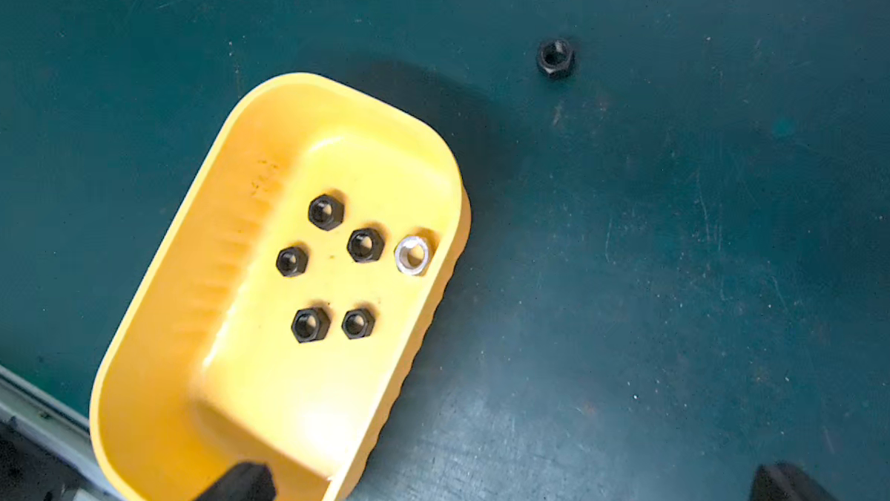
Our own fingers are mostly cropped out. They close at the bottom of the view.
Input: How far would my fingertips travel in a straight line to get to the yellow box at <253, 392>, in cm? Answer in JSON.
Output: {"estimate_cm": 30.1}
